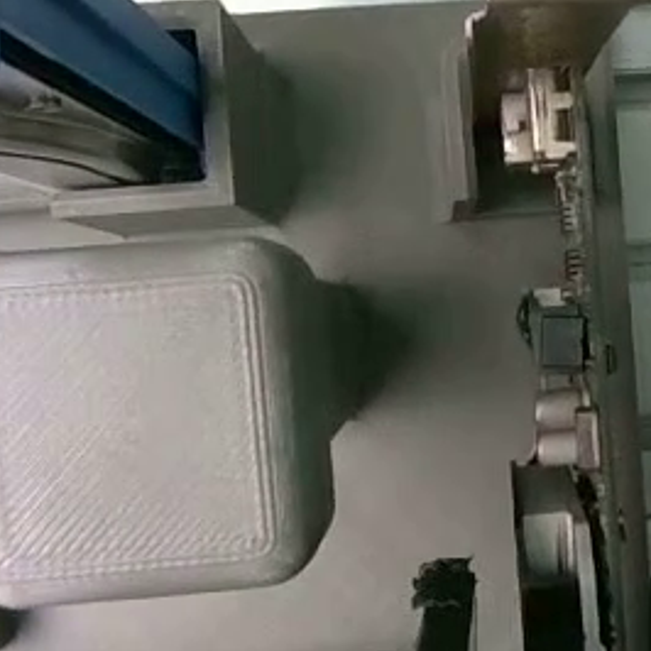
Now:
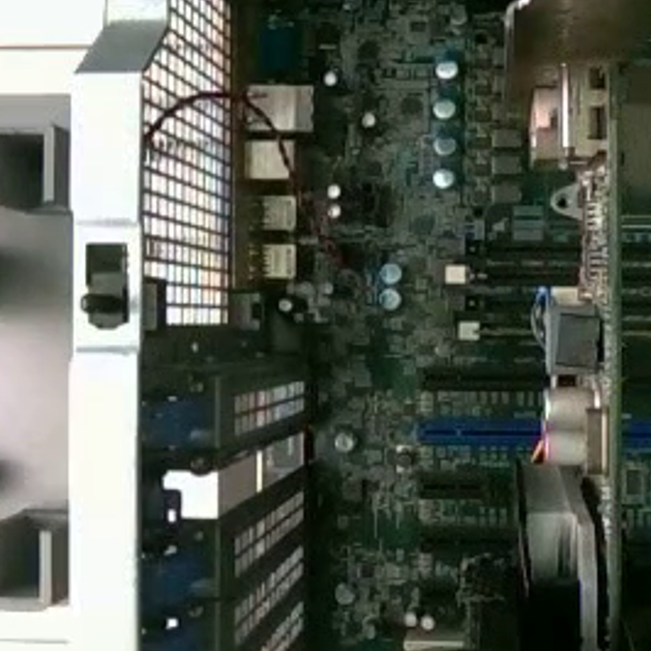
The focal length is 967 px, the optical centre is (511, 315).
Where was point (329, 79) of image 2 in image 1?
out of view
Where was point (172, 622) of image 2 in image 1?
out of view
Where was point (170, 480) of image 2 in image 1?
out of view
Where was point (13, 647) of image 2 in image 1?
out of view
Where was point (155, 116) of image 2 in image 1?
out of view
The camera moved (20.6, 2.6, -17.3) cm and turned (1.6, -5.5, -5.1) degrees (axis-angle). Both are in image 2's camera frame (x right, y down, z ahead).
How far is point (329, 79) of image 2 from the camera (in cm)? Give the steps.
In image 1: out of view, so can't triangulate
Depth ≈ 36.1 cm
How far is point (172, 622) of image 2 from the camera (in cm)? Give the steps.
In image 1: out of view, so can't triangulate
Depth ≈ 25.8 cm
